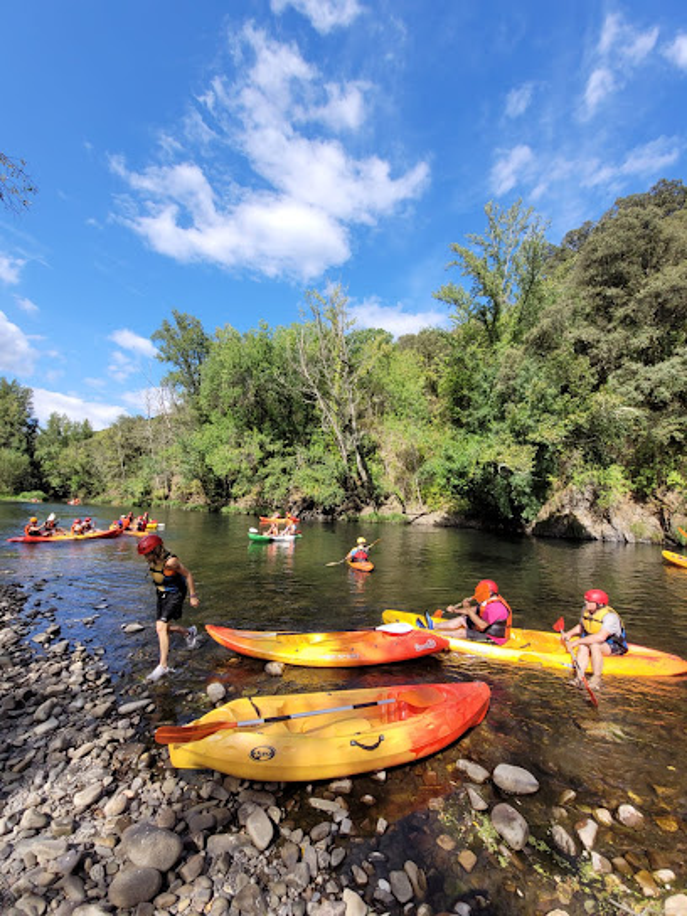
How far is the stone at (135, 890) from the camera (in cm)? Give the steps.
Opposite edges: (109, 887), (161, 887)
True span ~ 34.0 cm
Span in pixels = 161 - 109 = 52 px
Focal length ~ 420 px
Distance from the camera = focal length * true span / span in pixels = 420 * 34.0 / 52 = 274.6 cm
